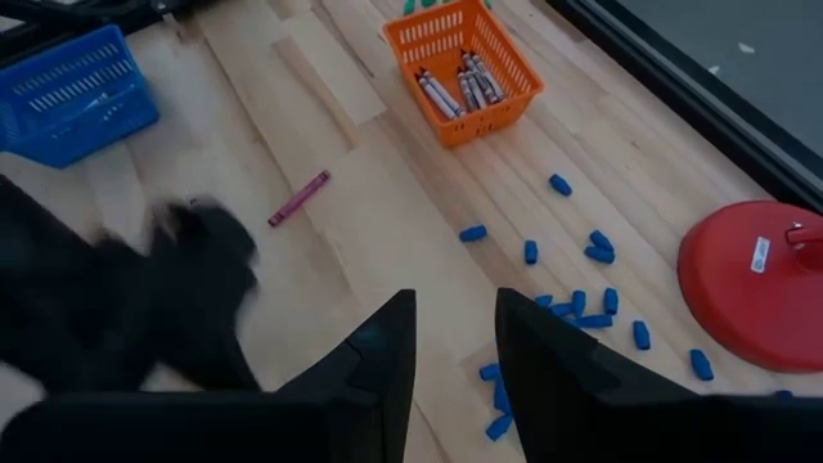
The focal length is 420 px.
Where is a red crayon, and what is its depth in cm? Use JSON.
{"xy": [322, 179], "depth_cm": 43.0}
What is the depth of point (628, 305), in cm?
36.3
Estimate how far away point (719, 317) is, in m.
0.334
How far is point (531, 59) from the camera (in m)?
0.486
